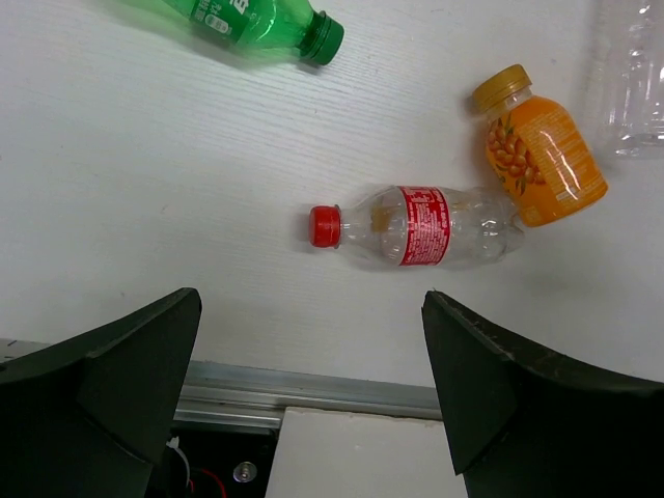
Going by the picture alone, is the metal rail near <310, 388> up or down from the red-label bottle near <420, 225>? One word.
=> down
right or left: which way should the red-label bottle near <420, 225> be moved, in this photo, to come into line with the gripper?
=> left
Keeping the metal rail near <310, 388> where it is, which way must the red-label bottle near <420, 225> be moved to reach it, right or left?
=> left
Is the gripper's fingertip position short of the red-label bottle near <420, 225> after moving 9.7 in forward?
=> no
